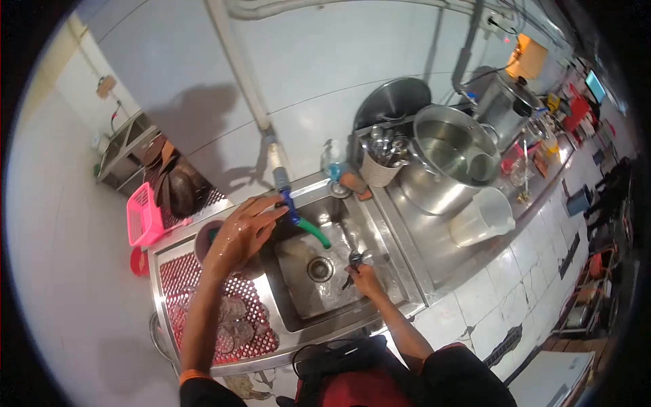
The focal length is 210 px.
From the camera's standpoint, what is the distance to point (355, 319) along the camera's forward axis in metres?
0.61

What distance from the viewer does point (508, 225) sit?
449 mm

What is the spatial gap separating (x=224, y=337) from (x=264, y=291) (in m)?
0.24

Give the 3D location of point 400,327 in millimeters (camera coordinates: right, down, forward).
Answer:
(176, 284, 416)

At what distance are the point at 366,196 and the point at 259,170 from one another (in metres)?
0.38

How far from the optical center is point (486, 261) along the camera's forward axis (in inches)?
24.08

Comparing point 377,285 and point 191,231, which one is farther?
point 191,231

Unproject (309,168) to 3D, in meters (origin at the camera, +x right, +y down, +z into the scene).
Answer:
(-0.064, -0.145, 0.763)

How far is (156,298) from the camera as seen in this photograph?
0.60 m

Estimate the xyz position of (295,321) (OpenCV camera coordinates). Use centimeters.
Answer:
(-14.1, 51.6, 83.7)

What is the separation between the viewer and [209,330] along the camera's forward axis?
0.27 meters

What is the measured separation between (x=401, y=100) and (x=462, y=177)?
366 millimetres

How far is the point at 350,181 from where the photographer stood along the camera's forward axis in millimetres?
746

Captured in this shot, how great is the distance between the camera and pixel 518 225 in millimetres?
629

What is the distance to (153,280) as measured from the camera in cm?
63.1

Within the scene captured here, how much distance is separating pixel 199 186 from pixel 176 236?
0.25 metres

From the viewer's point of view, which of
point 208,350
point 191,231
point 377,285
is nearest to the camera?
point 208,350

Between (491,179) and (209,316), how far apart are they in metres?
0.82

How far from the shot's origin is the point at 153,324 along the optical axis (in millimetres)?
1175

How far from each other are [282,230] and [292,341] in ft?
1.83

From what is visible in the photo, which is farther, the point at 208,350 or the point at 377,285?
the point at 377,285

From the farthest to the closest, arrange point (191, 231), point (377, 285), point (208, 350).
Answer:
point (191, 231)
point (377, 285)
point (208, 350)
